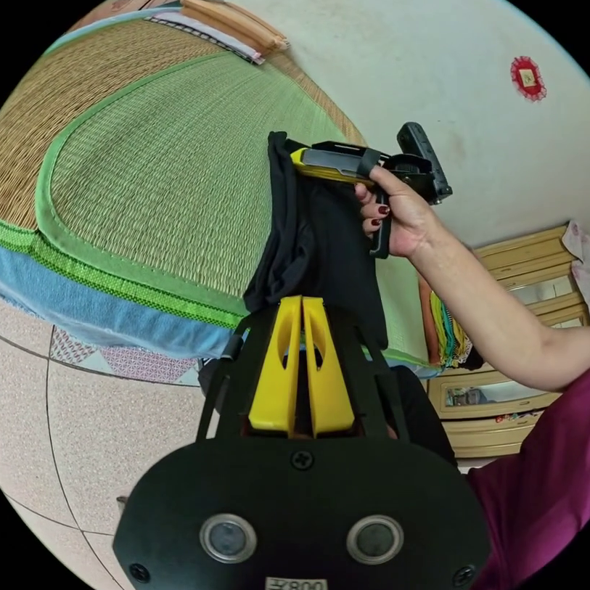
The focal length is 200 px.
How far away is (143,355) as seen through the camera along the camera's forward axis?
53.0 cm

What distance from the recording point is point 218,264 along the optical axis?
0.176 meters

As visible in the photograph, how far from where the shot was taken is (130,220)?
123 millimetres

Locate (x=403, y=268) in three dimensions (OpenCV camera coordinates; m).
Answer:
(0.436, -0.113, 0.753)

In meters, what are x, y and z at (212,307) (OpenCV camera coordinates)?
(-0.069, 0.010, 0.162)

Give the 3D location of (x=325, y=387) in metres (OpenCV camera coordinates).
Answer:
(0.011, 0.034, 0.071)

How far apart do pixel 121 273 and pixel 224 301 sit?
0.087 meters

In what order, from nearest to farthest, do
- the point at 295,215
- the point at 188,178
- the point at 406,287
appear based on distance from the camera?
1. the point at 188,178
2. the point at 295,215
3. the point at 406,287

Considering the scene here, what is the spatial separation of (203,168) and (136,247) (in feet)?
0.384

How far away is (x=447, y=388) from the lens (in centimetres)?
126.4

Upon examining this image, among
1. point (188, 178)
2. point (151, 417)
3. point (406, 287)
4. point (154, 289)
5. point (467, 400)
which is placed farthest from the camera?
point (467, 400)

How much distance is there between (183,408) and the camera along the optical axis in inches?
22.79

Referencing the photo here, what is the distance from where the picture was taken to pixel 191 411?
594mm

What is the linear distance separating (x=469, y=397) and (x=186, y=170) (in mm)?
1979

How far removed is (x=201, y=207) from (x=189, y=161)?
6.0 cm

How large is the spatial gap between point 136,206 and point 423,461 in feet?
0.728

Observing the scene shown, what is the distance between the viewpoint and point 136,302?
0.127 meters

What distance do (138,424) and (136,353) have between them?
0.777 ft

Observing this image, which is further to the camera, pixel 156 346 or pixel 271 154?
pixel 271 154

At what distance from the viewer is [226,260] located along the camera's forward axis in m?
0.184

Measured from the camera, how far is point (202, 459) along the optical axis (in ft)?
0.140

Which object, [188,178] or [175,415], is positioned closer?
[188,178]

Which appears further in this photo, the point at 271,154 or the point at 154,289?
the point at 271,154
